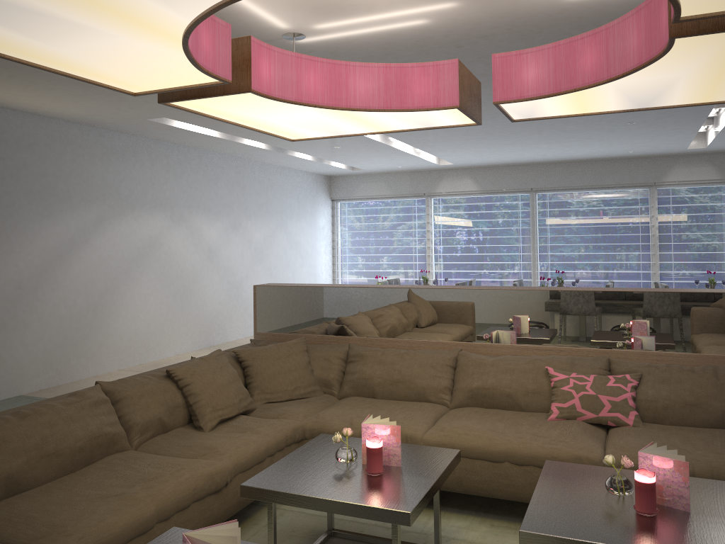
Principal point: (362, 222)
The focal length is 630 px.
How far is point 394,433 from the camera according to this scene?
246 cm

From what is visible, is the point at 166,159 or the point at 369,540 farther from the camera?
the point at 166,159

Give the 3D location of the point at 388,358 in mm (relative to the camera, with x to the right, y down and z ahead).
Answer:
(149, 786, 3620)

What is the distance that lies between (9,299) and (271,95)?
13.3 ft

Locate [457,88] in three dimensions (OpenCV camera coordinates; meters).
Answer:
(0.43, -0.61, 2.84)

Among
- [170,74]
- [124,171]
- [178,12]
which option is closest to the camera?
[178,12]

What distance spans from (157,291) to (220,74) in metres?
5.32

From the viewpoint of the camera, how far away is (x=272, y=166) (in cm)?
949

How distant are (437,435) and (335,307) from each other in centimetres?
133

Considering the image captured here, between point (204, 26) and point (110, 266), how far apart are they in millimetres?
4892

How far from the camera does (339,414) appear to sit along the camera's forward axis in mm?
3252

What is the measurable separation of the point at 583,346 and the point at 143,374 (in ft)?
7.80

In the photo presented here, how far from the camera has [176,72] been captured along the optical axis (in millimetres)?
2232

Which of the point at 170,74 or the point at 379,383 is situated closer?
the point at 170,74

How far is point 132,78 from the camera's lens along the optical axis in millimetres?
2298

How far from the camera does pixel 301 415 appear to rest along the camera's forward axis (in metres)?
3.31

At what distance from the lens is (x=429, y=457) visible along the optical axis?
8.36 feet

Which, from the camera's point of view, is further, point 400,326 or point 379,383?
point 400,326

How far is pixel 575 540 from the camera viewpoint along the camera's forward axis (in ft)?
6.01

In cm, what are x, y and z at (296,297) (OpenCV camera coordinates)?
(-44, 50, 420)

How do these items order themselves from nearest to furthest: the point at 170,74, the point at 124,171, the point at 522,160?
the point at 170,74, the point at 124,171, the point at 522,160

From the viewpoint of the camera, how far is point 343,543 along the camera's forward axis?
269cm

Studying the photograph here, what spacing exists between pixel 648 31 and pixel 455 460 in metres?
1.78
